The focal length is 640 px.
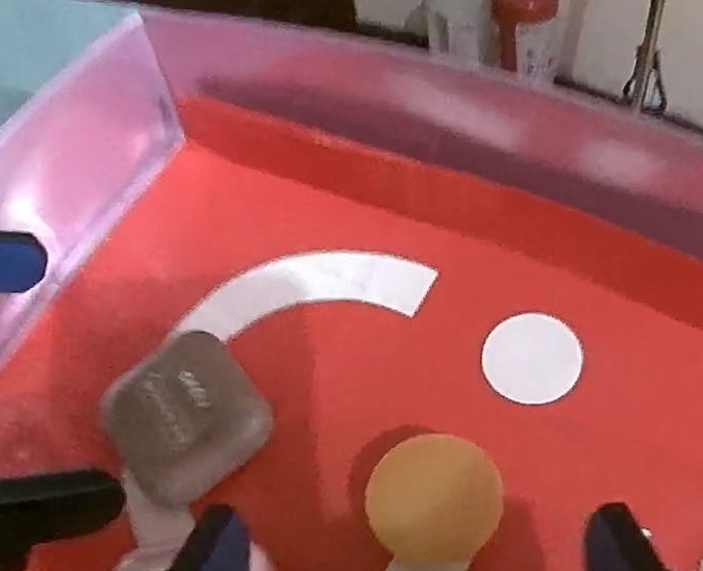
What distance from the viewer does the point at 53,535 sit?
10.8 centimetres

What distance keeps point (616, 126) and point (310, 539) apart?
148 mm

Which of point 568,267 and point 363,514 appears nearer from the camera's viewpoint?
point 363,514

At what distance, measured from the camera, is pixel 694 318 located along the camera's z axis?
18.2 cm

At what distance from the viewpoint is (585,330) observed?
7.63 inches

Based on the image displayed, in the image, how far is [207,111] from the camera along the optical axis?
0.256 meters

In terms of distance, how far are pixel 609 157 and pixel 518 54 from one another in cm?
102.4

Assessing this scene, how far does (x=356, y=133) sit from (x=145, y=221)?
0.318 feet

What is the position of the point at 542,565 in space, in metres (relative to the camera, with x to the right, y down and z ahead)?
(0.052, 0.077, 0.159)

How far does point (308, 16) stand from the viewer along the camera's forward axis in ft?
4.243

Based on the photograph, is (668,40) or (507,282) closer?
(507,282)

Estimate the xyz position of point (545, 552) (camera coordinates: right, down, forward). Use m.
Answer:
(0.053, 0.074, 0.161)

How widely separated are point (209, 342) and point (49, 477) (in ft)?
0.312

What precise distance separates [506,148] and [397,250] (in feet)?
0.180

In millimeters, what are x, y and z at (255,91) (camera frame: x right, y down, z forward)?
(-38, -76, 239)

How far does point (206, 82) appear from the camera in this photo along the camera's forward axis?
0.250 m

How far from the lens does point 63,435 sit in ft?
0.683

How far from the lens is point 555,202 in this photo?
19.8 centimetres

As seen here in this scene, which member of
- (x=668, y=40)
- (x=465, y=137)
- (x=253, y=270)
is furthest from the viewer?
(x=668, y=40)

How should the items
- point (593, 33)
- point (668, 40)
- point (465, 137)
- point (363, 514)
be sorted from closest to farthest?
1. point (363, 514)
2. point (465, 137)
3. point (668, 40)
4. point (593, 33)

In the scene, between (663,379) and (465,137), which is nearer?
(663,379)

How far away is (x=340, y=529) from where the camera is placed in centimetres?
17.7

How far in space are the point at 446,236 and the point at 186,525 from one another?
13.0cm
